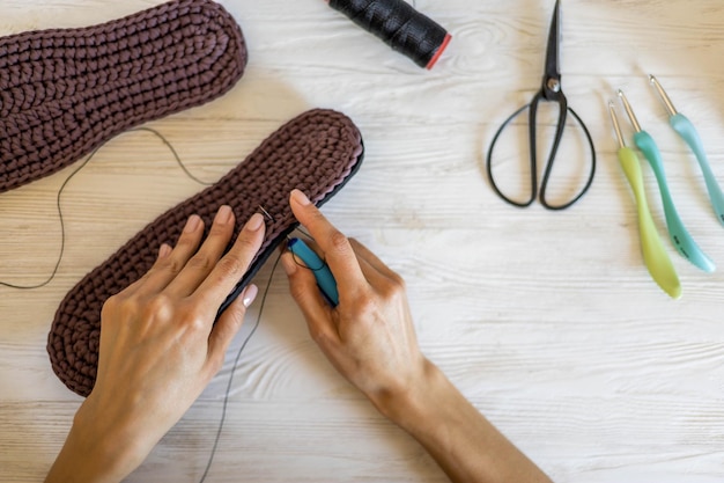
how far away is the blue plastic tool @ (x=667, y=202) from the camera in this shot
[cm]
Looks like 72 cm.
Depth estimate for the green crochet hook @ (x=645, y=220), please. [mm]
The depth is 721 mm.
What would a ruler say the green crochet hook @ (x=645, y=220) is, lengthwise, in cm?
About 15 cm, I think.
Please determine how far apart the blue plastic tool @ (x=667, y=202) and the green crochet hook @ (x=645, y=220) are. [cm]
2 cm or so.
